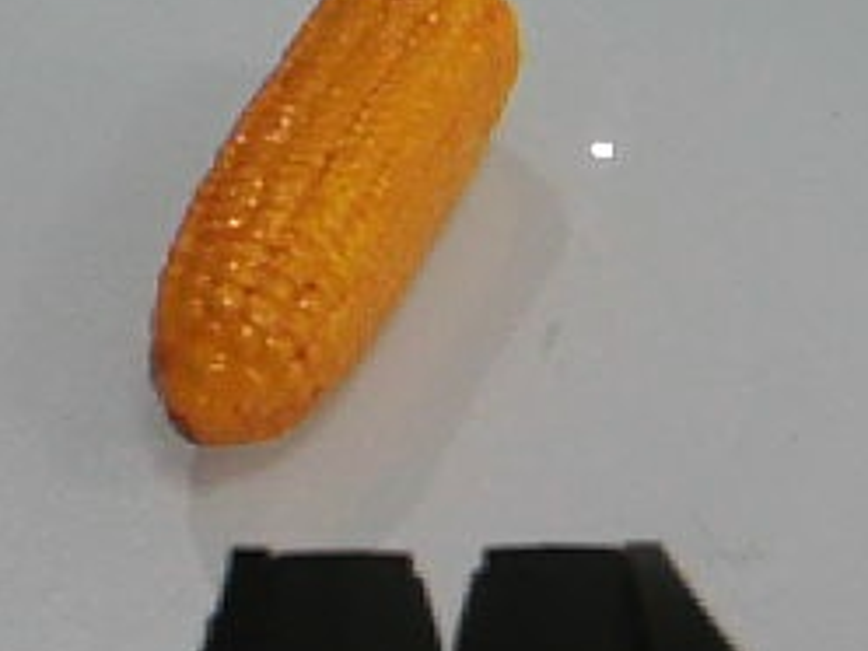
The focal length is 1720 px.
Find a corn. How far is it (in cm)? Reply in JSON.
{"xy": [334, 194], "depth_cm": 32.3}
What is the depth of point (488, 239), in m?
0.376
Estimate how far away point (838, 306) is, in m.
0.360
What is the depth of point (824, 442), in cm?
32.9
